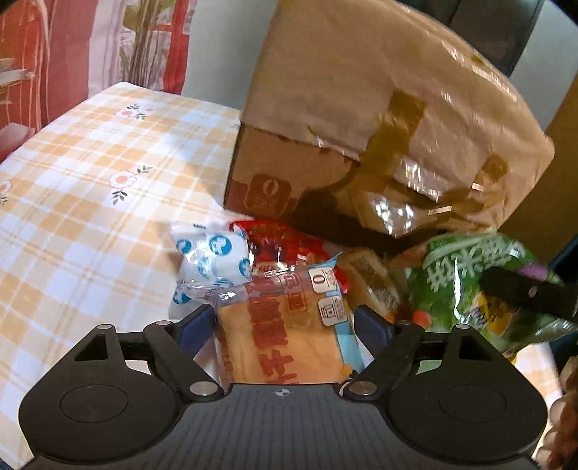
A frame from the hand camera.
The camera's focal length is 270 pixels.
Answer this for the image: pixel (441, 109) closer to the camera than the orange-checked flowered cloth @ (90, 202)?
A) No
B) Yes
B
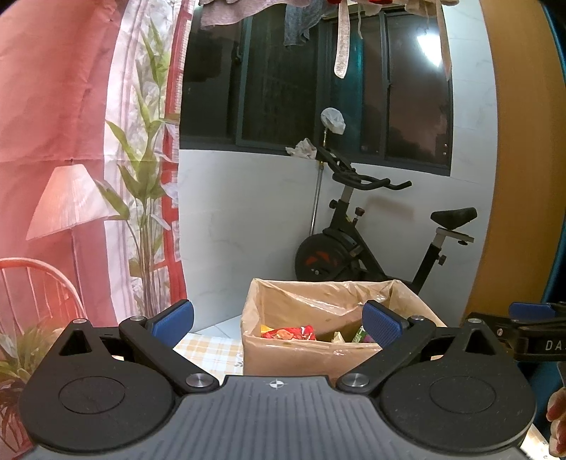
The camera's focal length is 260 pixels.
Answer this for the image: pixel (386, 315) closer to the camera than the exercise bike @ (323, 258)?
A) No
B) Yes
B
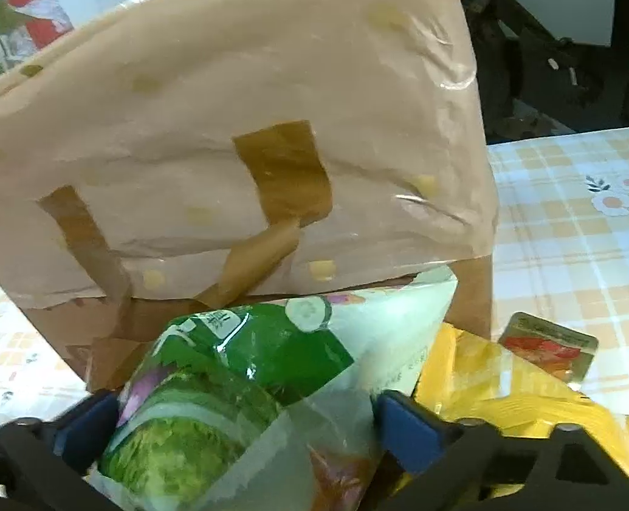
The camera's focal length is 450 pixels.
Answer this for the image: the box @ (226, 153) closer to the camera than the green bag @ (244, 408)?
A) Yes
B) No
B
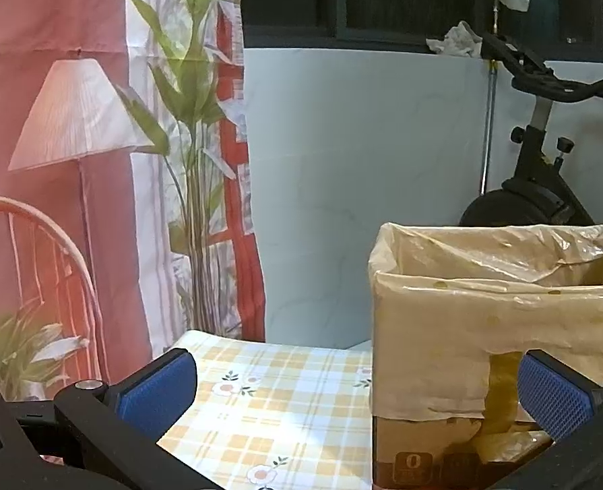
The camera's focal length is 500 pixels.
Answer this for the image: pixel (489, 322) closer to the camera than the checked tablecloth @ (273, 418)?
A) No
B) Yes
B
